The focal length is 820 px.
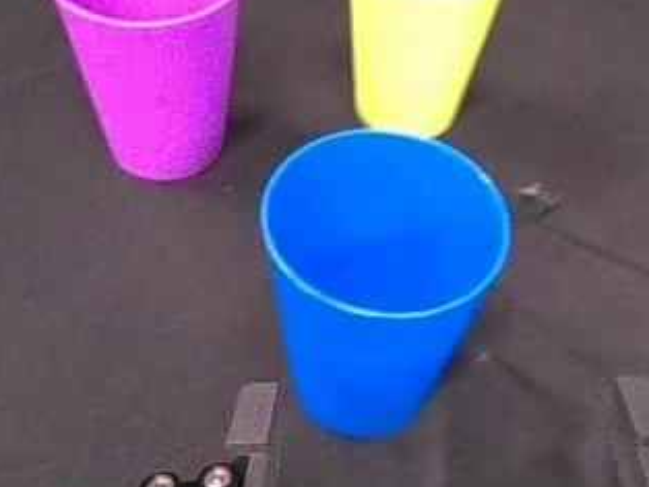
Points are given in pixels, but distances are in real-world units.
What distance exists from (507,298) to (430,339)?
0.10m

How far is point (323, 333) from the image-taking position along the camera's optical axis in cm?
20.4

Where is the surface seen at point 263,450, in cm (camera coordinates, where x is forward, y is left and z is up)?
(16.7, 1.2, -4.1)

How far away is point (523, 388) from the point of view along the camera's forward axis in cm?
27.2

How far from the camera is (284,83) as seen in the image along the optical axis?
36.4 centimetres

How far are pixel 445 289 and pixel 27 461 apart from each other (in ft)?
0.43

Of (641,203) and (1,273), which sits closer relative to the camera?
(1,273)

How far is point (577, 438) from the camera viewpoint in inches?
10.31

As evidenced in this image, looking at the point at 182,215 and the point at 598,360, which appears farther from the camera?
the point at 182,215

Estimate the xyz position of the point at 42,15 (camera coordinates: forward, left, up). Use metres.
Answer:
(0.385, 0.132, 0.108)

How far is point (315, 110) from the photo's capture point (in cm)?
35.4

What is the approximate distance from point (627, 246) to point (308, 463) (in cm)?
15.1

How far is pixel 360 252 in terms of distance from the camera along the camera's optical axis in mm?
264

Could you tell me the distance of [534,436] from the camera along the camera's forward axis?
0.26m

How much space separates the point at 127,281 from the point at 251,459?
14.0cm

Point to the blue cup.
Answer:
[383,314]

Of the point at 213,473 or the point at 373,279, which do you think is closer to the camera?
the point at 213,473

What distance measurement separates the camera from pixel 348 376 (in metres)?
0.22
